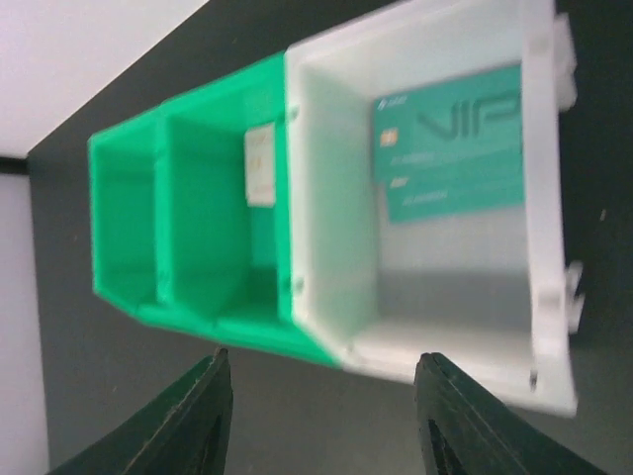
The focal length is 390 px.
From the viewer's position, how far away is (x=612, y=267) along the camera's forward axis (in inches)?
7.23

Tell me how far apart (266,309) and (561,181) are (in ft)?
0.68

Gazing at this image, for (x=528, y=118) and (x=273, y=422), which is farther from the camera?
(x=273, y=422)

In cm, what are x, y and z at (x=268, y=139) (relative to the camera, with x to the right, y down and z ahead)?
(-3.4, -7.7, 30.0)

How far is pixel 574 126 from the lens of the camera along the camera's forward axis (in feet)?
0.63

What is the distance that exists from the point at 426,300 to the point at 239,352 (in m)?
0.19

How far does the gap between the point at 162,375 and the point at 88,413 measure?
0.737ft

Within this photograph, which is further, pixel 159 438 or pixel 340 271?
pixel 340 271

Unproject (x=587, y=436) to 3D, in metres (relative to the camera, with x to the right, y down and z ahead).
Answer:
(0.138, 0.099, 0.191)

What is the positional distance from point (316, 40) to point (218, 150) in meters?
0.14

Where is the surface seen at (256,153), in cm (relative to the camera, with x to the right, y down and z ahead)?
(-4.5, -6.8, 30.9)

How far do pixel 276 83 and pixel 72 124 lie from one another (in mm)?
500

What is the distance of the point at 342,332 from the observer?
220mm

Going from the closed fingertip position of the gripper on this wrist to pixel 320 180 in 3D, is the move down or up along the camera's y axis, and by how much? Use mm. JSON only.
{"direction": "up", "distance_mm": 64}

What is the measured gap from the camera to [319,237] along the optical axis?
0.675 ft

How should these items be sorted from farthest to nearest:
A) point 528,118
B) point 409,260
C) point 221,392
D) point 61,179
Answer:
point 61,179 > point 409,260 > point 528,118 > point 221,392

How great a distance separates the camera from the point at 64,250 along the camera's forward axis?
60.1cm

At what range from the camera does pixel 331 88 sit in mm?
214

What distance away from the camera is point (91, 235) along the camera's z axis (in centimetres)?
53.9

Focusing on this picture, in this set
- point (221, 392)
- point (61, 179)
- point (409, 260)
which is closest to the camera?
point (221, 392)

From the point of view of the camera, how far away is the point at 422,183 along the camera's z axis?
0.767 feet

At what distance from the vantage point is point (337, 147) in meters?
0.22

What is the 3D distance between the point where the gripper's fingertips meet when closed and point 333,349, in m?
0.13

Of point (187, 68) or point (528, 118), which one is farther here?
point (187, 68)

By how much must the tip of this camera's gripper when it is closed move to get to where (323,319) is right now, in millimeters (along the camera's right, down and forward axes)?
(3, 10, 111)

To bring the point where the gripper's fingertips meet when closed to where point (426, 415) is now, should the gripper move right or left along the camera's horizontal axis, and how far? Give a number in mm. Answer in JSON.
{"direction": "right", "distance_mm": 23}

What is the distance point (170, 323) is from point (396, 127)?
0.26 metres
